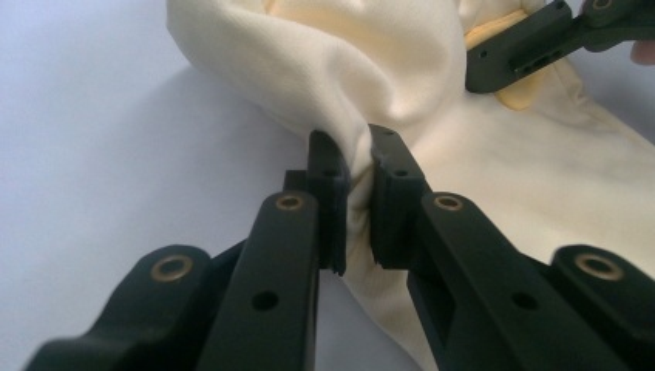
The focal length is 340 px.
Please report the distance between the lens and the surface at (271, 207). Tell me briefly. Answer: 7.5 cm, roughly.
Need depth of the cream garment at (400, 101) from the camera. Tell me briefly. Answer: The cream garment at (400, 101) sits about 11.4 cm away.
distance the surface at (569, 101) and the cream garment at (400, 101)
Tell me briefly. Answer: ~11.6 cm
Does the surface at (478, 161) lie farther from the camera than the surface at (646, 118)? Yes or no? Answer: no
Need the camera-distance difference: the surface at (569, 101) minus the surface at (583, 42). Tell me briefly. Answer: By about 5.9 cm.
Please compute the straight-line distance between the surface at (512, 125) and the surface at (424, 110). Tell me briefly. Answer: Close to 6.5 cm.
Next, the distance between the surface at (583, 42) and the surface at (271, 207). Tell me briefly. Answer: Estimated: 11.9 cm.
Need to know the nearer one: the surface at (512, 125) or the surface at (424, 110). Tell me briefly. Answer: Pretty sure it's the surface at (424, 110).
